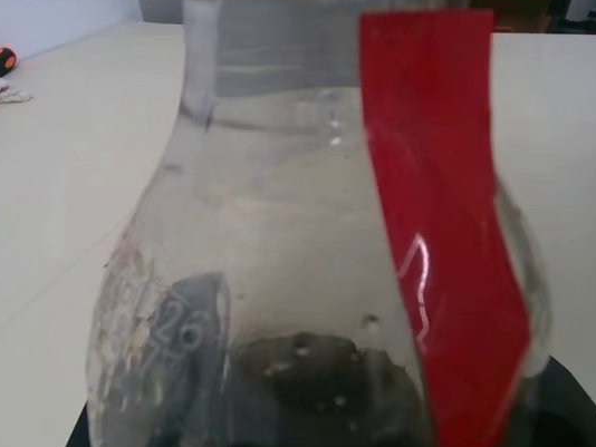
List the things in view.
Clear object with a red strip, pale surface, dark shapes at the bottom, small orange-and-black item, small whitish item
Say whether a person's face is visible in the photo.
No, there is no face visible in the photo.
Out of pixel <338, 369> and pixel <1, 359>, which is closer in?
pixel <338, 369>
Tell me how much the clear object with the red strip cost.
The photo can't show what it cost, so I can't tell.
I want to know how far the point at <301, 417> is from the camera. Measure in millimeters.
64
